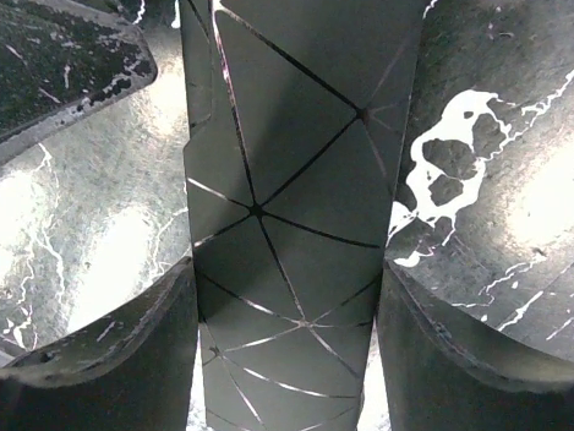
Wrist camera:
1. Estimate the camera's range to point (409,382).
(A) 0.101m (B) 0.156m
A
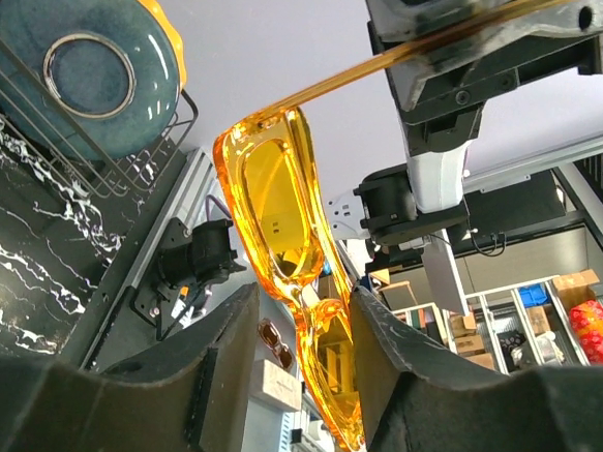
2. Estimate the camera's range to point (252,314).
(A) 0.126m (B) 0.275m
A
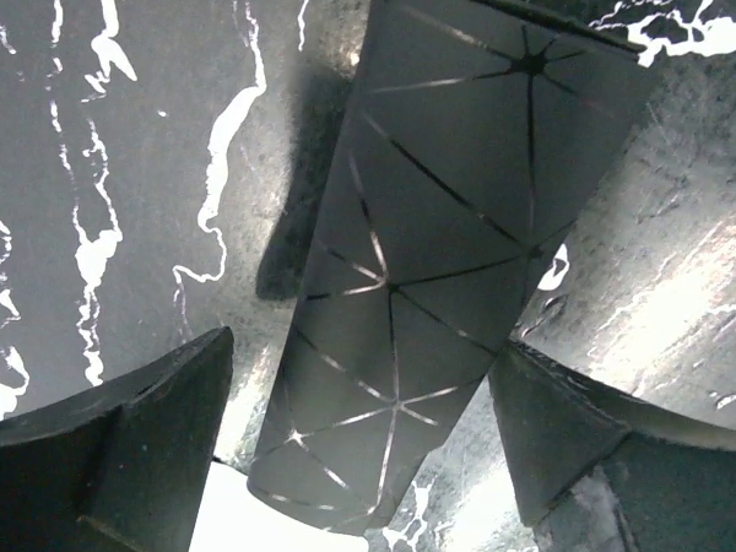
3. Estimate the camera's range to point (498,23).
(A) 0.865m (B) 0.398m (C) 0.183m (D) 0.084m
D
